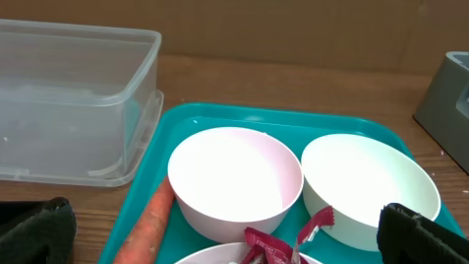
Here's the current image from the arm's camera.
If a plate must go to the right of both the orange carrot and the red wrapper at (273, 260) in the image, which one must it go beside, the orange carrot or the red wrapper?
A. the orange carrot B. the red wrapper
B

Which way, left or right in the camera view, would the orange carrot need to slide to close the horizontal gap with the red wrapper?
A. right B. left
A

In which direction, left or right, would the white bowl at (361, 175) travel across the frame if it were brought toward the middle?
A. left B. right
A

